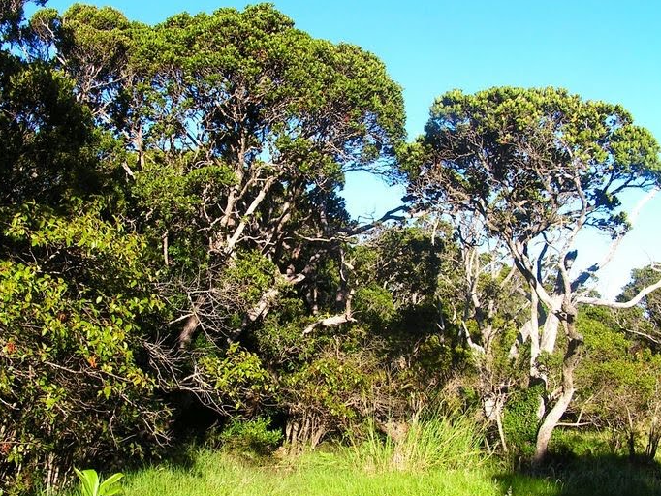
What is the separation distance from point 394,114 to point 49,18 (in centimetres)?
764

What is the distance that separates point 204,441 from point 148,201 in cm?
444

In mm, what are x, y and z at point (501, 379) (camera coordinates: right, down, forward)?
(3332, 2559, 10892)

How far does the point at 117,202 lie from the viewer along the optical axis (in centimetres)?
738

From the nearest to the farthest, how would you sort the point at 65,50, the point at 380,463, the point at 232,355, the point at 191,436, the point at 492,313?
the point at 380,463 < the point at 232,355 < the point at 191,436 < the point at 65,50 < the point at 492,313

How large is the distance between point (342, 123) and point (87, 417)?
6.85m

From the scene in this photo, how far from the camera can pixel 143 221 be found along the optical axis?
8597 millimetres

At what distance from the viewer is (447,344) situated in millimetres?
14892

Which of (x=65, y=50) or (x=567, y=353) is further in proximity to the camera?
(x=65, y=50)

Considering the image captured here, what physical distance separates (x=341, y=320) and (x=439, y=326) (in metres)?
5.49

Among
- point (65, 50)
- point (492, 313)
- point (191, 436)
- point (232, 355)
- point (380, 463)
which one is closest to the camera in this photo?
point (380, 463)

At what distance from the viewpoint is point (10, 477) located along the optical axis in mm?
4658

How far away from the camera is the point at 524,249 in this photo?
11.1 metres

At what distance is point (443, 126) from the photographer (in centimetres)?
1116

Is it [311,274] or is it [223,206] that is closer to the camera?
[223,206]

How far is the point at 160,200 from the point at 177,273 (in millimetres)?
1149

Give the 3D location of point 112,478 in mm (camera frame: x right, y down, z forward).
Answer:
(-1517, 1605, 3882)

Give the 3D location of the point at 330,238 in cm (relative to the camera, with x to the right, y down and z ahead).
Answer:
(-1, -19, 1179)

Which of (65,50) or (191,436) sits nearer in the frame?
(191,436)

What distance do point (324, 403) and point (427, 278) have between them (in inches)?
265

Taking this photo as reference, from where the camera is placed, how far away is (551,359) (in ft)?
36.2

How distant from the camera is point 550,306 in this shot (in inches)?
375

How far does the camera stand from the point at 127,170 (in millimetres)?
9495
